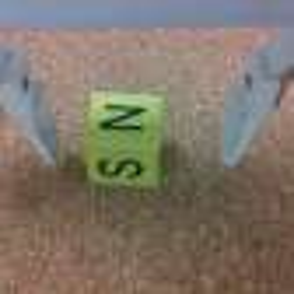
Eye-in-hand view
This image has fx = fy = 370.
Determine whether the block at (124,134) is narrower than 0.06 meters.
yes
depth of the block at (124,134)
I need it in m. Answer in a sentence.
The photo places the block at (124,134) at a depth of 0.171 meters.
